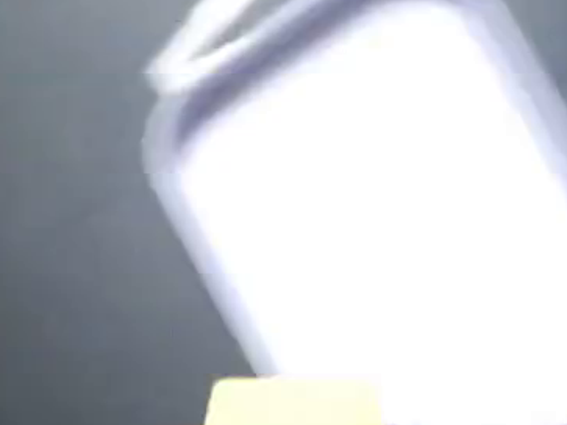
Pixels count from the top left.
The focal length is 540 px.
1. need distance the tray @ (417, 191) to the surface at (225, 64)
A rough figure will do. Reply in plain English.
The distance from the tray @ (417, 191) to the surface at (225, 64) is 0.09 meters.
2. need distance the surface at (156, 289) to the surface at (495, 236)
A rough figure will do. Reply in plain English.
The distance from the surface at (156, 289) to the surface at (495, 236) is 0.14 meters.
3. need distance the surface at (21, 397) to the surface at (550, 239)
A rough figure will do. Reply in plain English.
The distance from the surface at (21, 397) to the surface at (550, 239) is 0.24 meters.
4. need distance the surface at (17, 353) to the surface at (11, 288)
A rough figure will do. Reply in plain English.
The distance from the surface at (17, 353) to the surface at (11, 288) is 0.03 meters.
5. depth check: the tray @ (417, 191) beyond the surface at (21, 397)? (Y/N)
N.
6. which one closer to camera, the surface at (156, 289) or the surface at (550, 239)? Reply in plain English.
Of the surface at (156, 289) and the surface at (550, 239), the lower depth value goes to the surface at (550, 239).
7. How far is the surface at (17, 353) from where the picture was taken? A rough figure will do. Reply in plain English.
The distance between the lens and the surface at (17, 353) is 0.26 meters.
